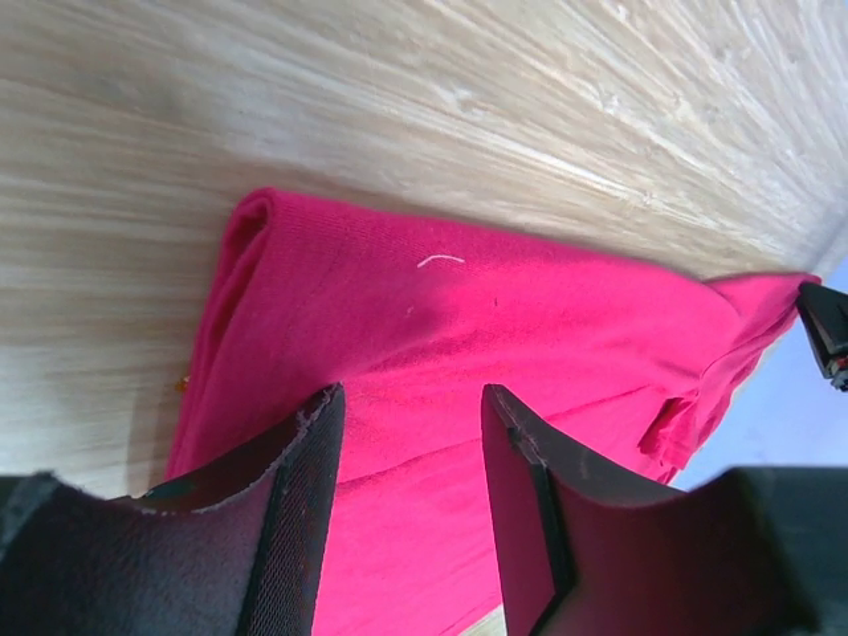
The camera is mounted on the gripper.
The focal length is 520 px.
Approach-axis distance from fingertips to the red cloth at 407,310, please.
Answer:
0.5 inches.
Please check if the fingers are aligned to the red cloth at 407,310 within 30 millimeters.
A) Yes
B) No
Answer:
A
